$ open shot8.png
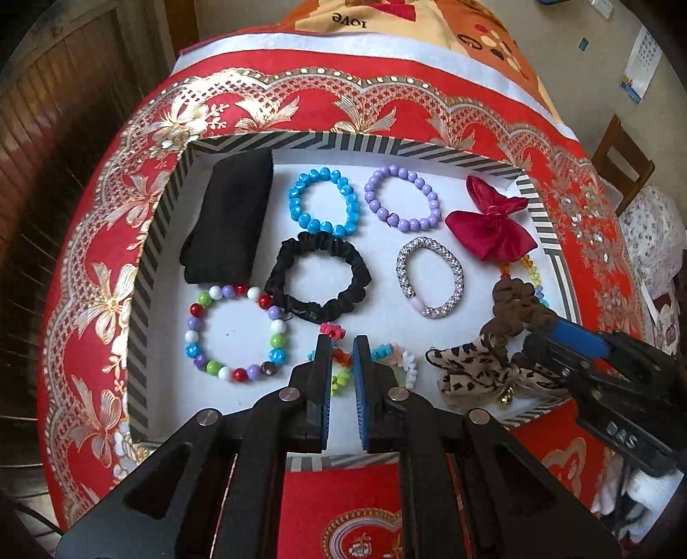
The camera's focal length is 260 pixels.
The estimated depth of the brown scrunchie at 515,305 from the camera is 0.165 meters.
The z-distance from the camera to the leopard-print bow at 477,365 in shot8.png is 0.144 meters.
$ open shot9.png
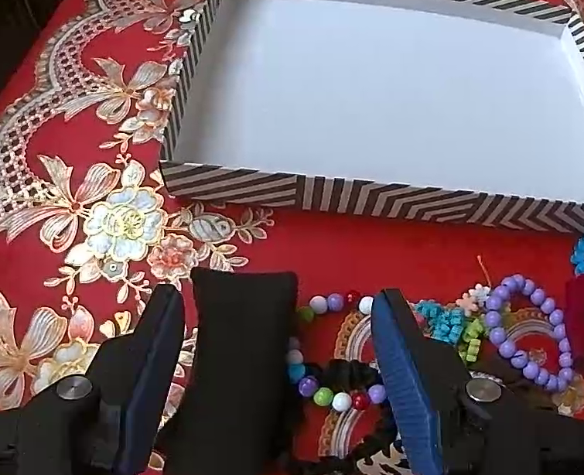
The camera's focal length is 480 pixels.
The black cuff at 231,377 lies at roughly 0.209 meters from the camera.
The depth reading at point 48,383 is 0.228 meters.
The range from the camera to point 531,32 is 0.378 meters.
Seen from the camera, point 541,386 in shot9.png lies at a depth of 0.223 meters.
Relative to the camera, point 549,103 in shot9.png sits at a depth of 0.335 meters.
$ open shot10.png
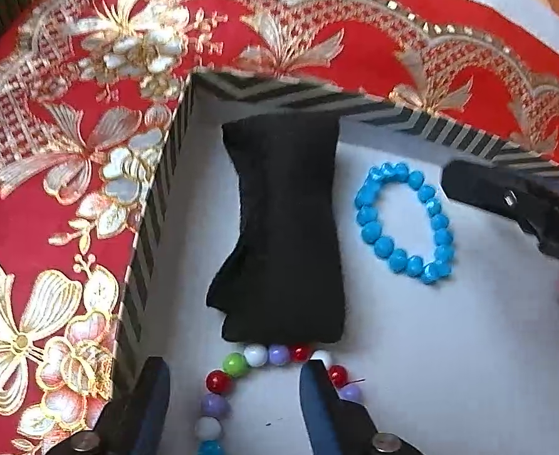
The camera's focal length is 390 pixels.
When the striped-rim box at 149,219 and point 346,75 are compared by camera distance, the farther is point 346,75.
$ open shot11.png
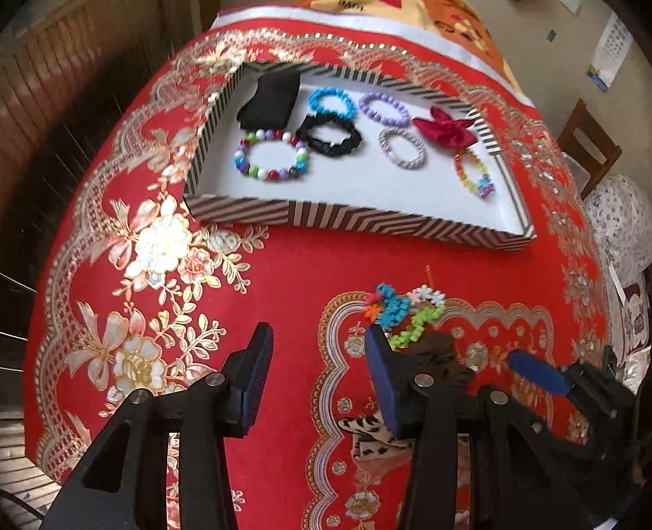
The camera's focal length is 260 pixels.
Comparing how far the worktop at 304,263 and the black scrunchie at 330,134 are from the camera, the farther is the black scrunchie.
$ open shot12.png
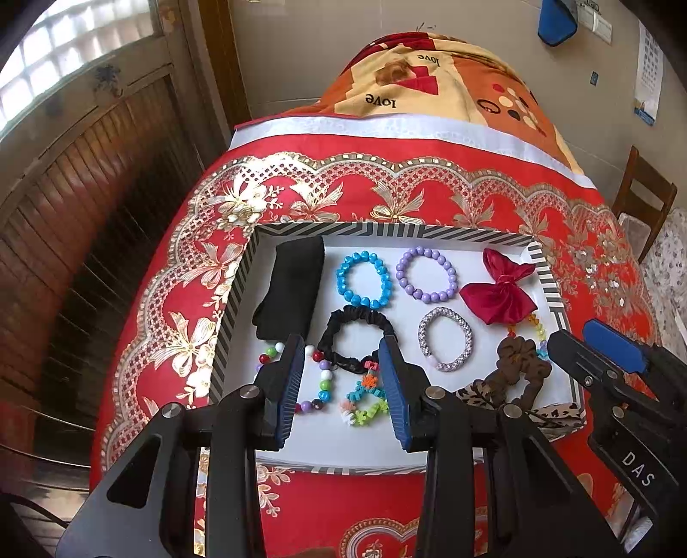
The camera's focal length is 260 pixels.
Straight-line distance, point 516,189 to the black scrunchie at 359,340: 0.328 meters.
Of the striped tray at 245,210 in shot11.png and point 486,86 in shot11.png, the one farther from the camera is point 486,86 in shot11.png.
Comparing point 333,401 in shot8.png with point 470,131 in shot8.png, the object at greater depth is point 470,131 in shot8.png.
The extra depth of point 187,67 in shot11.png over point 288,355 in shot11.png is 0.108 meters.
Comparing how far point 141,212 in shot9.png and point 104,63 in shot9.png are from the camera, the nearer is point 141,212 in shot9.png.
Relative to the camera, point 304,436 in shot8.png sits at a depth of 0.065 meters.
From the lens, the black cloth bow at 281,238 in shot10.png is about 0.142 meters away.
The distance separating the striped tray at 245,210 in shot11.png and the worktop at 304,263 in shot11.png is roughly 0.059 meters.
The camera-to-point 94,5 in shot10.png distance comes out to 0.230 meters.
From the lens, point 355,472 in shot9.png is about 0.209 meters away.
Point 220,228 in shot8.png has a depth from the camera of 0.152 meters.
